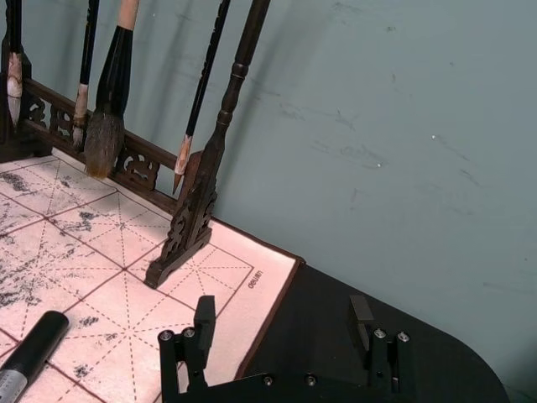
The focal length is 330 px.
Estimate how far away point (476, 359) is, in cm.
38.1
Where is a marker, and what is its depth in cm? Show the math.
Pixel: (19, 371)
Edges: (16, 346), (43, 367)
Span in pixels = √((43 − 16)² + (367 − 346)²) = 34 px
Physical span ≈ 2.1 cm
Distance from the camera = focal length × physical span / span in pixels = 330 × 2.1 / 34 = 20.4 cm
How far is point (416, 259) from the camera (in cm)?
40.7
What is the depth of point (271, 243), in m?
0.448
